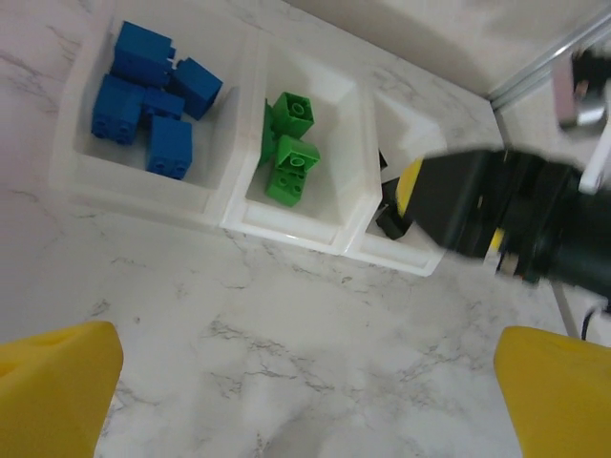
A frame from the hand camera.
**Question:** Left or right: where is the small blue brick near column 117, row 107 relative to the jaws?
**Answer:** left

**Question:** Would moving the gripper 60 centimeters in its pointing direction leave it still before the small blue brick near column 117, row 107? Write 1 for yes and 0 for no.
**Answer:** 0

